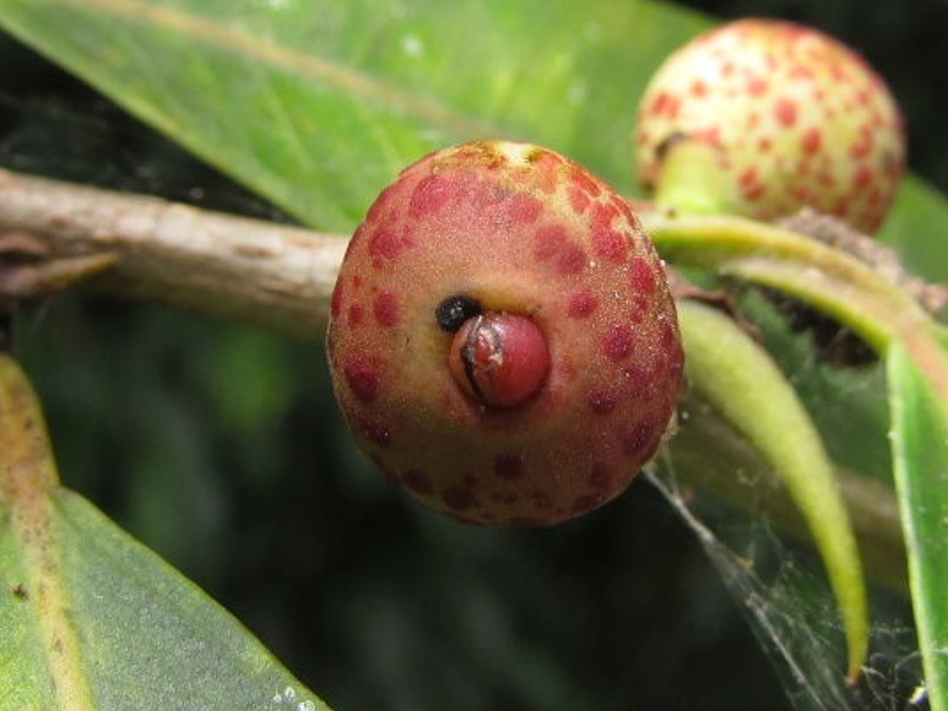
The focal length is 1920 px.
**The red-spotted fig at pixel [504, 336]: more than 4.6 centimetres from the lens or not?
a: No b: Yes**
b: Yes

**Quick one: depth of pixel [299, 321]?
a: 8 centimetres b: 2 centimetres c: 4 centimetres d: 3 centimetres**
a: 8 centimetres

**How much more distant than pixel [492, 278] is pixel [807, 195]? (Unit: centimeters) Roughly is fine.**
2 centimetres.

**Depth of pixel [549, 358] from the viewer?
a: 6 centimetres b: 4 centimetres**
a: 6 centimetres

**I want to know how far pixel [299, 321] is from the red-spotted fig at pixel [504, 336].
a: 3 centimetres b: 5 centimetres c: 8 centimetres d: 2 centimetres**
d: 2 centimetres

